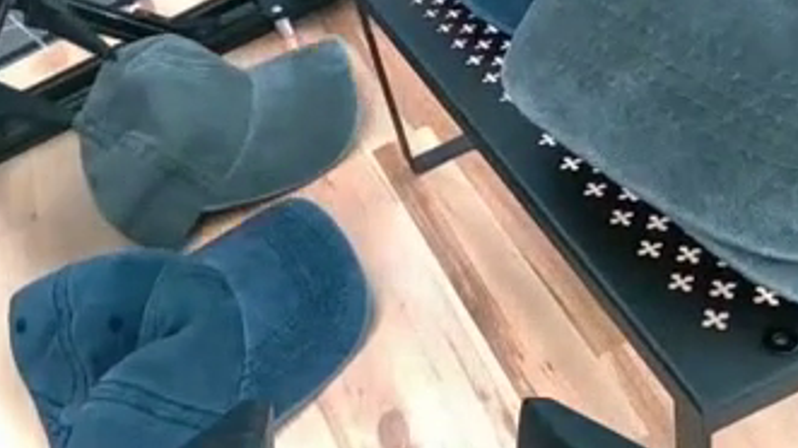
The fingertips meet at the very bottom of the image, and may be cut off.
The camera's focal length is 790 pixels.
What's the fingertip-to-target distance if the target is the blue cap at (160,333), in inches?
approx. 14.0 inches
